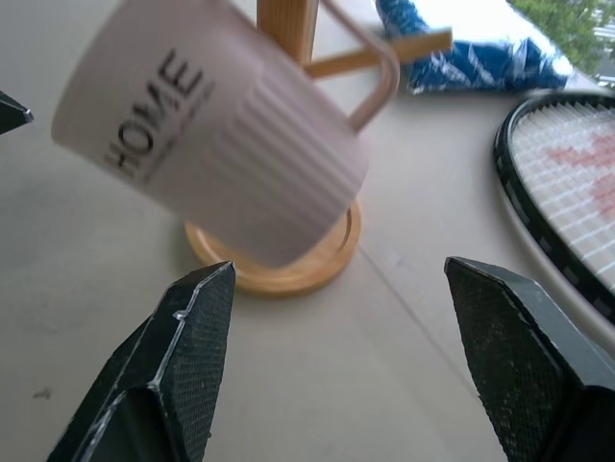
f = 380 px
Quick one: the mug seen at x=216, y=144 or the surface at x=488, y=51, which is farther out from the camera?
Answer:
The surface at x=488, y=51.
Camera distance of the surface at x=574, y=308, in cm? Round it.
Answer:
24 centimetres.
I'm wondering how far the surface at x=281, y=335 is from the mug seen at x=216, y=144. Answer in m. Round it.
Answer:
0.14 metres.
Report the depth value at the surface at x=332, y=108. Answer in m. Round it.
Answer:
0.16 metres.
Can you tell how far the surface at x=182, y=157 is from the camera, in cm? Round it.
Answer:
13 centimetres.
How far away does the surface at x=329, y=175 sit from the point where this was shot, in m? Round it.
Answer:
0.15 metres.
